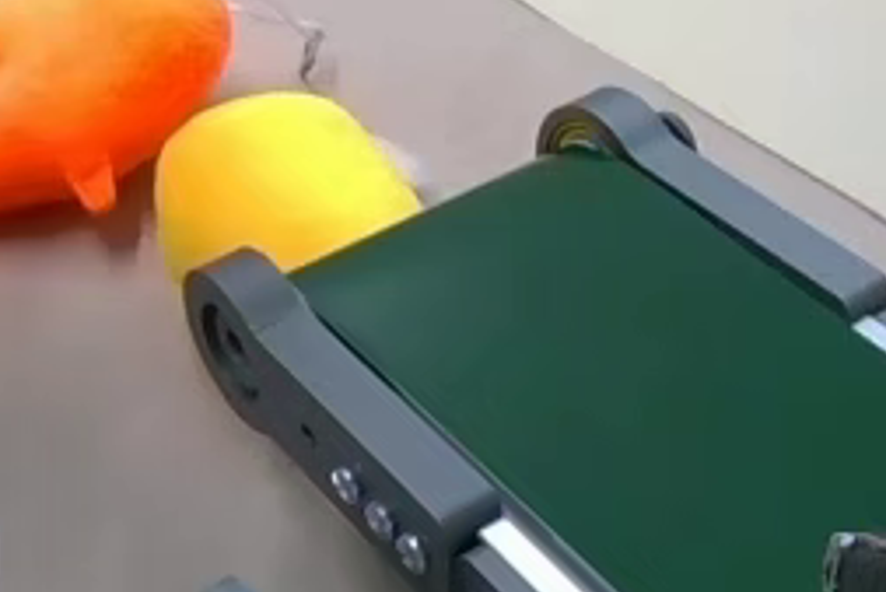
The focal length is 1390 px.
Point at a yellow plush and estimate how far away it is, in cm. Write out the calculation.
Pixel: (278, 176)
Endpoints: (155, 217), (386, 147)
Apparent size = √((386 − 155)² + (217 − 147)²) = 241 px
Physical size ≈ 6.5 cm
Depth = focal length × physical size ÷ apparent size = 1390 × 6.5 ÷ 241 = 37.5 cm
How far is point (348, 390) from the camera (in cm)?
26.6
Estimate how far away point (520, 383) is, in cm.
26.5
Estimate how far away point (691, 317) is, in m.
0.275
